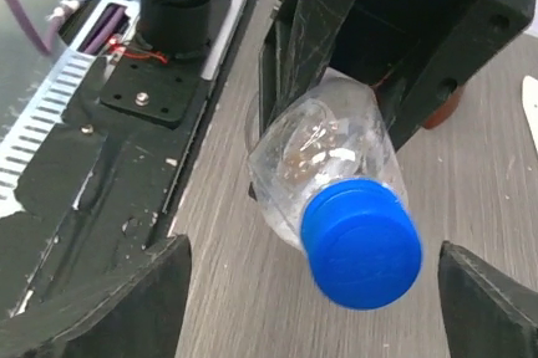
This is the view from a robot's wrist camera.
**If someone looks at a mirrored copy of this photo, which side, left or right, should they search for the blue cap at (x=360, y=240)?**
left

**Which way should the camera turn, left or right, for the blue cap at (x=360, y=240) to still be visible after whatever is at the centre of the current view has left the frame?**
right

